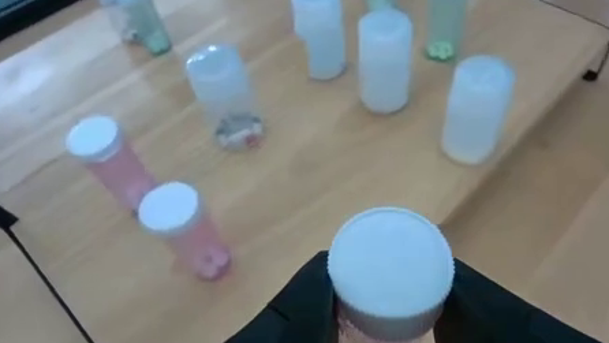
> I'm wondering whether the white bottle at (484, 82) is less wide than 79 mm.
Yes.
> Measure the width of the pink bottle at (174, 215) from the image. Answer in mm. Just the number.
24
> Need the farther of the white bottle at (484, 82) and the white cap at (389, 256) from the camera.
white bottle
